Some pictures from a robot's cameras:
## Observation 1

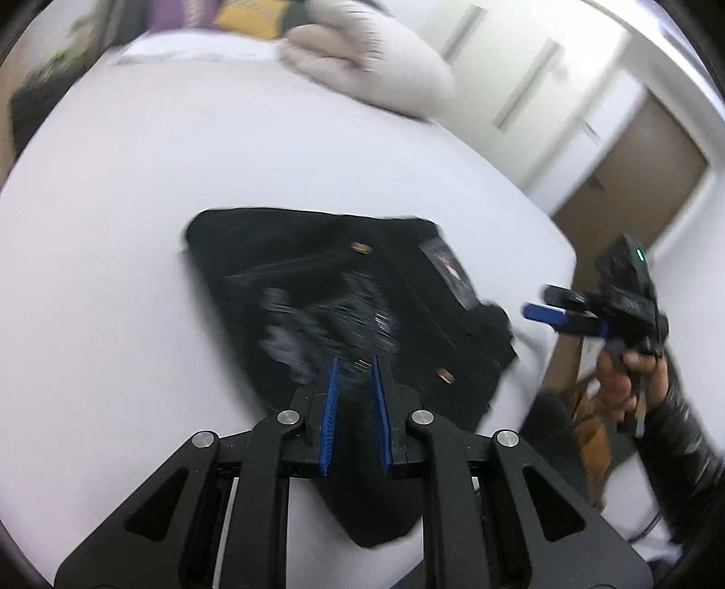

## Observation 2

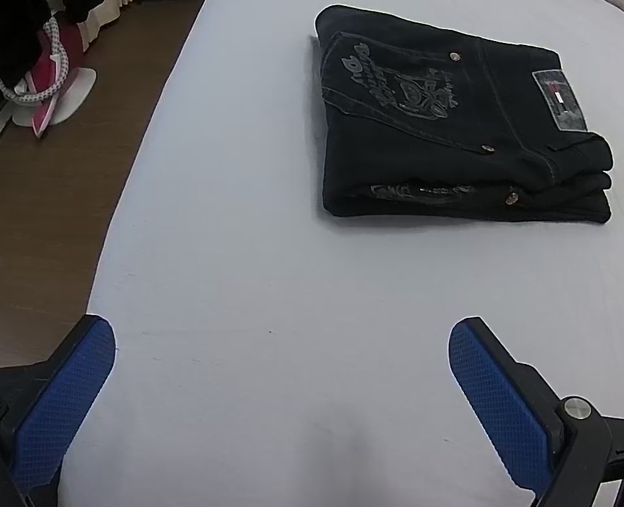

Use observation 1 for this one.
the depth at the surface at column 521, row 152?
1.929 m
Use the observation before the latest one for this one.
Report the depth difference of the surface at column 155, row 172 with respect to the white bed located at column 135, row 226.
0.062 m
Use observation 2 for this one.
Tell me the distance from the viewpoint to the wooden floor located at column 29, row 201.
1.071 m
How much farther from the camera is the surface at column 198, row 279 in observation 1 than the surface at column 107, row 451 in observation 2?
0.040 m
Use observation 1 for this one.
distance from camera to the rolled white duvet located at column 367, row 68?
0.720 m
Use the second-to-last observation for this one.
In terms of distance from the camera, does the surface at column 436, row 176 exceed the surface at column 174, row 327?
Yes
